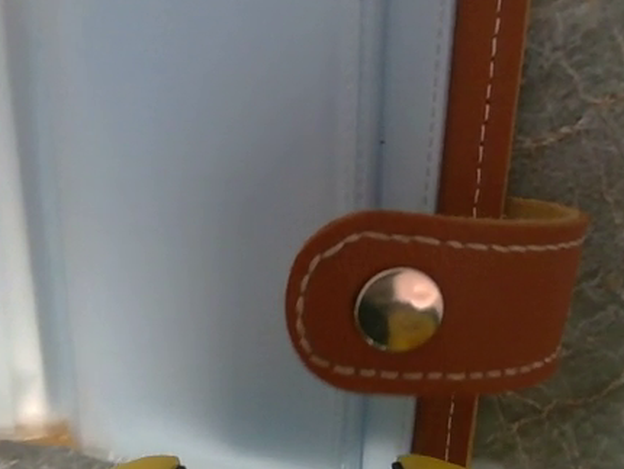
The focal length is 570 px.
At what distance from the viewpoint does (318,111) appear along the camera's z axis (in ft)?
0.28

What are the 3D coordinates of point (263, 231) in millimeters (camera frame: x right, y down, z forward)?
(-8, 0, 91)

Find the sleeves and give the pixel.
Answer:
(208,185)

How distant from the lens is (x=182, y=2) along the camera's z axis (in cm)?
8.7

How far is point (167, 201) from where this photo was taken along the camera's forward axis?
3.73 inches

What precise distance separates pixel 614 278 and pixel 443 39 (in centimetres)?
4.4

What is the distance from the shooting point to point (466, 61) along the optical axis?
8.0cm

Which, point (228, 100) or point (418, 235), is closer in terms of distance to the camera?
point (418, 235)

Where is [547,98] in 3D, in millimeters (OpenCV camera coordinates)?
(34, -20, 85)

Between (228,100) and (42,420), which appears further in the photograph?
(42,420)

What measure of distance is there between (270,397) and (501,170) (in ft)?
0.17

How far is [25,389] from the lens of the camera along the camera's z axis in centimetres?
11.2

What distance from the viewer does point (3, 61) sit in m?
0.10

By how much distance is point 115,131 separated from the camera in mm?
95

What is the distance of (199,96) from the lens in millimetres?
89

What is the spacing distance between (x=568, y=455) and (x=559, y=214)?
4.3 centimetres

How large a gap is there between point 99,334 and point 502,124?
7.9 centimetres

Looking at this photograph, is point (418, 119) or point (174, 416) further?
point (174, 416)
